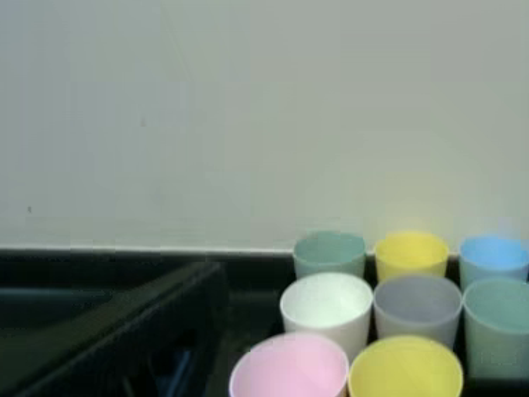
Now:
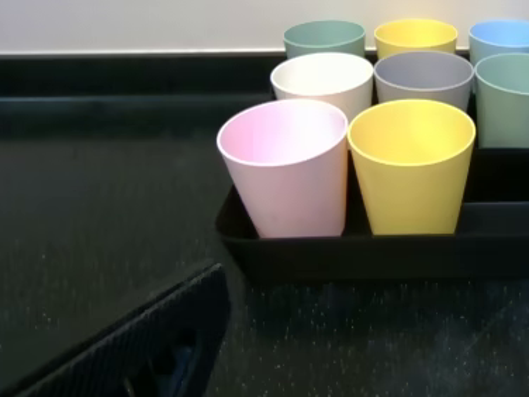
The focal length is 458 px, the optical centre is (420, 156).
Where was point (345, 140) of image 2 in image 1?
[346, 388]
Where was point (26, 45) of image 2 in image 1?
[53, 242]
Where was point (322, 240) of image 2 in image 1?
out of view
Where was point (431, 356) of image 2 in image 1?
out of view
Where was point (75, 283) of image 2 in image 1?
out of view
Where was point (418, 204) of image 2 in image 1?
out of view
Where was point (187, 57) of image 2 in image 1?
[200, 257]
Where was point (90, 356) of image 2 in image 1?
on the gripper
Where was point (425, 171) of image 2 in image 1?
out of view
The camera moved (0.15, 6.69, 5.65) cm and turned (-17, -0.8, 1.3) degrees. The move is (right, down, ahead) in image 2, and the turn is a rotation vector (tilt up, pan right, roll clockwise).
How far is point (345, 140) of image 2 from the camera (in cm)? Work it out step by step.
In image 1: (346, 388)
Lens distortion: small
Corrected for the turn = (346, 388) rotated by (17, 0.8, -1.3) degrees = (363, 237)
Shift in y = 237 − 140 = 97 px
Pixels from centre = 237 − 156 = 81 px
Depth = (focal length × move down − pixels from centre × move ahead) / shift = (458 × 6.69 − 81 × 5.65) / 97 = (3064.02 − 457.65) / 97 = 2606.37 / 97 = 26.9 cm
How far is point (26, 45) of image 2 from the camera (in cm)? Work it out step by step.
In image 1: (53, 242)
Lens distortion: too large to triangulate
Depth by eye ≈ 47.0 cm
